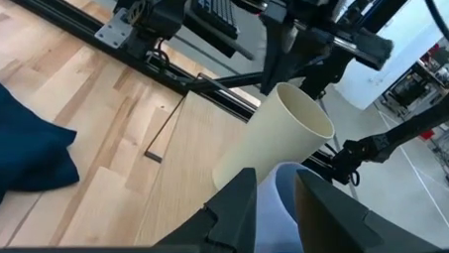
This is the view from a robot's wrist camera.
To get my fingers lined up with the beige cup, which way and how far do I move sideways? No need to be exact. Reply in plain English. Probably 31 millimeters right.
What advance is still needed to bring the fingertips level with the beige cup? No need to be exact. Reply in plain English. 203 millimeters from the fingertips.
